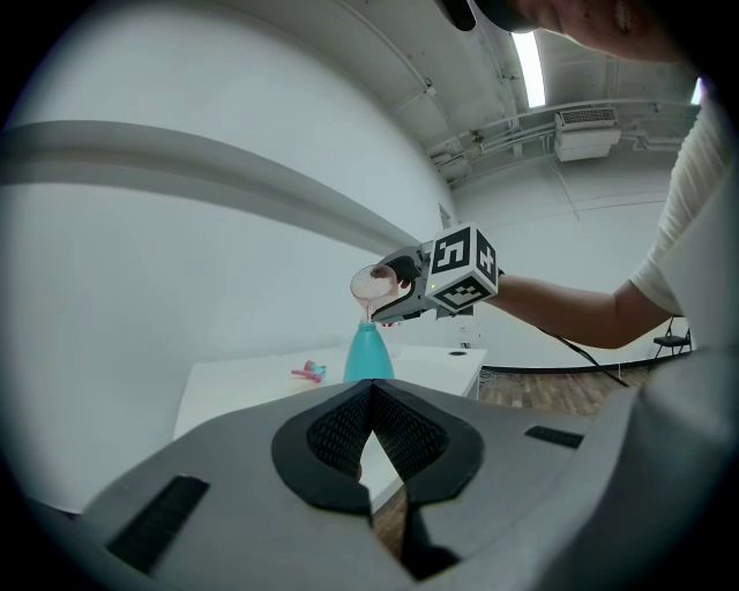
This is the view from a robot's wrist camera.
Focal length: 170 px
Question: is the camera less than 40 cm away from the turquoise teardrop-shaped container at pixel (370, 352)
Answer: Yep

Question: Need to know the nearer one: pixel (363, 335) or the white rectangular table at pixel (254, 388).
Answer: Pixel (363, 335) sits closer.

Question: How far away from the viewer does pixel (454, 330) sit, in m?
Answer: I'd say 2.243 m.

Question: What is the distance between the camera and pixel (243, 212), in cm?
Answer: About 56.2 cm.

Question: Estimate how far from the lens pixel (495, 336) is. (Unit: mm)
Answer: It's 2104 mm away.

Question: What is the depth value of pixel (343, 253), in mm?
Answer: Maybe 934 mm.

